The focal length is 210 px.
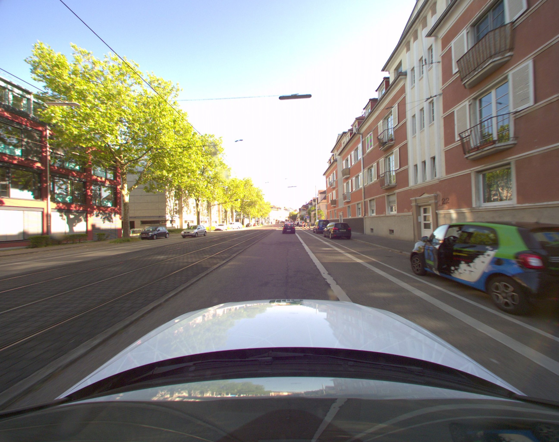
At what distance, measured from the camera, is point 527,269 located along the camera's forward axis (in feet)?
10.8

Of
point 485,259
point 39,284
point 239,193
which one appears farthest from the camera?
point 239,193

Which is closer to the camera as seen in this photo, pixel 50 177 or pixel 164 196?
pixel 50 177

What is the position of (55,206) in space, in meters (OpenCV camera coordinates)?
(-20.23, -1.15, 18.56)

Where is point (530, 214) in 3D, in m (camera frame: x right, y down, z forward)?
(8.20, -0.18, 6.95)

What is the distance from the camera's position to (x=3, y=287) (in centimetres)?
495

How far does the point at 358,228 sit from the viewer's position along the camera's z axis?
23805mm

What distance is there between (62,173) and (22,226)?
5496mm

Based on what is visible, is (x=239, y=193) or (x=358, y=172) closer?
(x=358, y=172)

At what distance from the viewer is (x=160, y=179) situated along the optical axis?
75.6ft

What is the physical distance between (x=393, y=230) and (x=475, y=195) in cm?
776

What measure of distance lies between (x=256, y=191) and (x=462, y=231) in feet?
214

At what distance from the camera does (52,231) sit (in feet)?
60.3

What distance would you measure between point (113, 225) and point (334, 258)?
27308mm

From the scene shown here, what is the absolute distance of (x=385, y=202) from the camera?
1730cm

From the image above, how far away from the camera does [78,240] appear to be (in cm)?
2044

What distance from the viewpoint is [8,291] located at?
467 centimetres

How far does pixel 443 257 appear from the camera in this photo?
198 inches

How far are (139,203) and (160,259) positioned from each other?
110ft

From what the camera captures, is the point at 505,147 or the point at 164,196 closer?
the point at 505,147

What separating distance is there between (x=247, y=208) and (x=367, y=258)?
226 ft

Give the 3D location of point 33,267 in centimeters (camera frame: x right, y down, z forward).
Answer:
(-967, 182, 810)

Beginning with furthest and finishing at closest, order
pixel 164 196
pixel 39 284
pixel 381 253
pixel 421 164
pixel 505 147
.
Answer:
1. pixel 164 196
2. pixel 421 164
3. pixel 381 253
4. pixel 505 147
5. pixel 39 284
